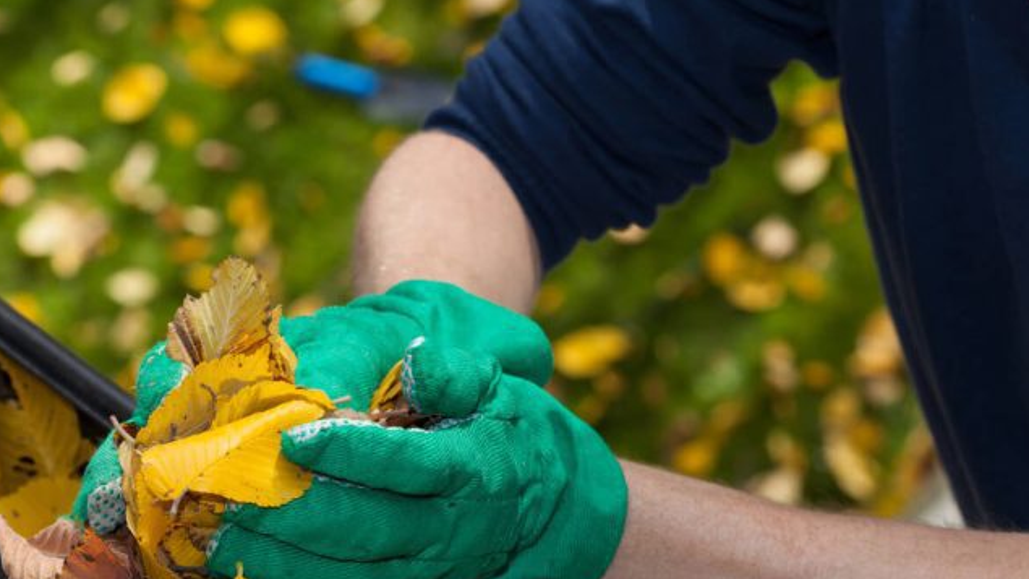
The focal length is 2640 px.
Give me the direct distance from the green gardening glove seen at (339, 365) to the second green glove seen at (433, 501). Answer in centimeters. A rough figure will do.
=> roughly 7 cm
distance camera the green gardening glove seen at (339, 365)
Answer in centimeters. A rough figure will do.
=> roughly 107 cm
